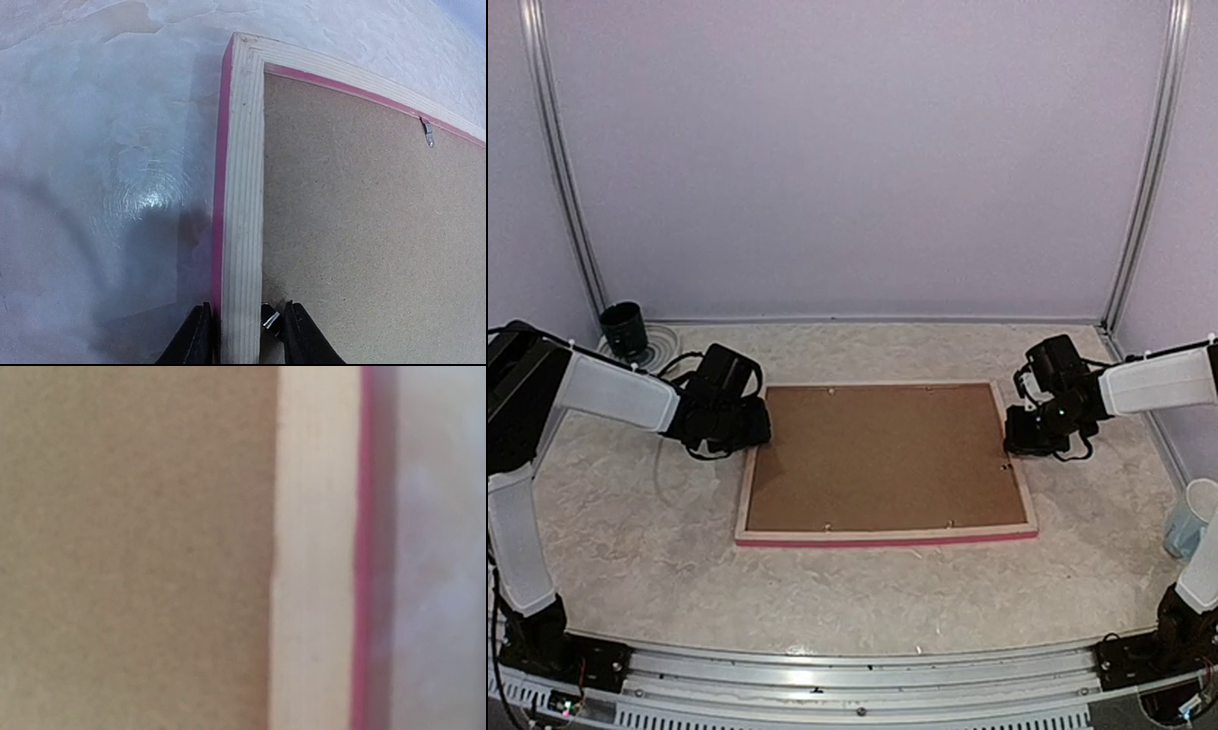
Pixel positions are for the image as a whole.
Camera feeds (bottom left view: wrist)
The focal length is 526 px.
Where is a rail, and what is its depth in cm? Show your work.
Location: (312, 575)
Edges: (275, 563), (352, 564)
Apparent span = √((352 − 275)² + (564 − 563)²) = 77 px
Real span ≈ 1.5 cm
Distance from the camera = focal length × real span / apparent span = 526 × 1.5 / 77 = 10.2 cm
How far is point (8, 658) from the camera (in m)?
0.112
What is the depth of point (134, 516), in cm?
10.9
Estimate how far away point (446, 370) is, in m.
0.099
